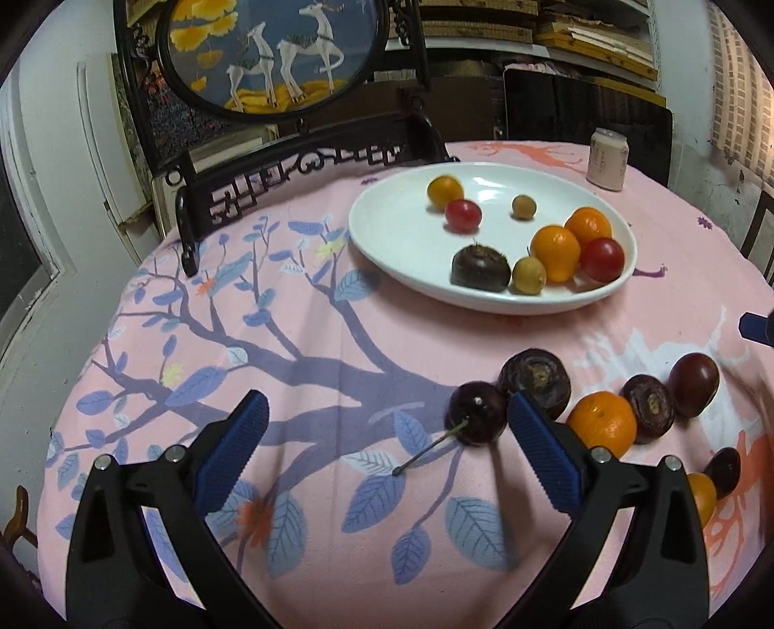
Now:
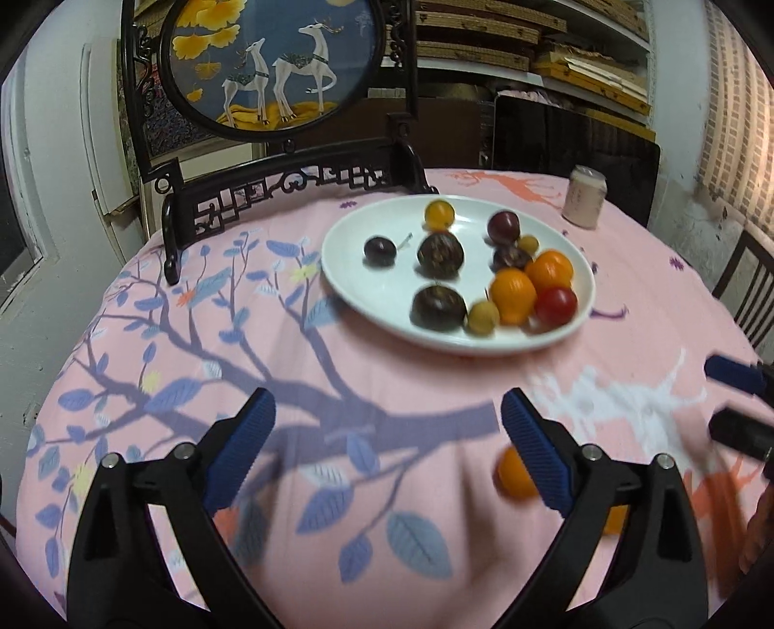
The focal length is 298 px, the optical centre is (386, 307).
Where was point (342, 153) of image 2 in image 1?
[357, 129]
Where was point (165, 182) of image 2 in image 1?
[176, 174]
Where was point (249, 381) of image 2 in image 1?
[278, 363]
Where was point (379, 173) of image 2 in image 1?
[396, 148]
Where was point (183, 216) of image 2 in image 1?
[197, 206]
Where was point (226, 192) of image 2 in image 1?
[241, 179]
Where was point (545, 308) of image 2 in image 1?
[592, 262]
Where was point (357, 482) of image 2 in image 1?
[409, 466]
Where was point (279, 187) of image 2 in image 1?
[296, 168]
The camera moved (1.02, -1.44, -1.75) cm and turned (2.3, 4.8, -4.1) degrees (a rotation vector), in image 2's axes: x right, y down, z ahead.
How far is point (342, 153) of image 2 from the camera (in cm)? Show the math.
Same point in image 1: (357, 129)
Lens distortion: too large to triangulate
Depth by eye ≈ 38.0 cm
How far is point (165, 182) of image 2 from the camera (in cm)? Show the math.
Same point in image 1: (176, 174)
Lens distortion: too large to triangulate
Depth by eye ≈ 27.9 cm
